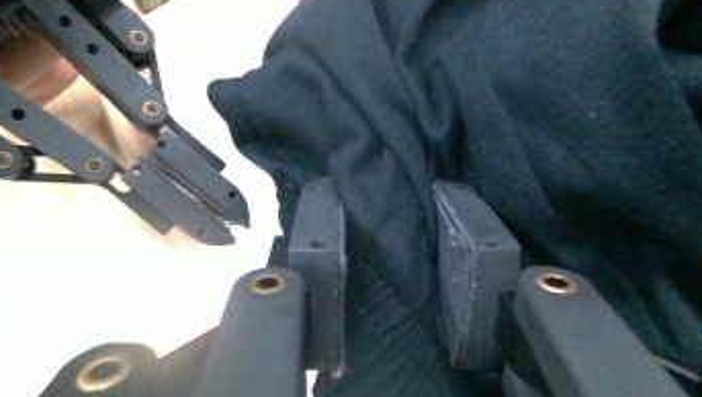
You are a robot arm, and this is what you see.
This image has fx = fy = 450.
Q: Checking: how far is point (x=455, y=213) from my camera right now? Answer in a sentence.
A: That's 0.085 m.
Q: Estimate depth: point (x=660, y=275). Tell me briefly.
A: Estimated at 0.081 m.
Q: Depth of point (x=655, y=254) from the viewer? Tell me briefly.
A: 0.080 m or so.
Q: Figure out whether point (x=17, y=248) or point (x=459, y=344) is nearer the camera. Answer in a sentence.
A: Point (x=459, y=344) is closer to the camera.
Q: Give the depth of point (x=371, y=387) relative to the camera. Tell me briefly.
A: 0.078 m, roughly.
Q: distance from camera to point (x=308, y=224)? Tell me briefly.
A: Roughly 0.083 m.
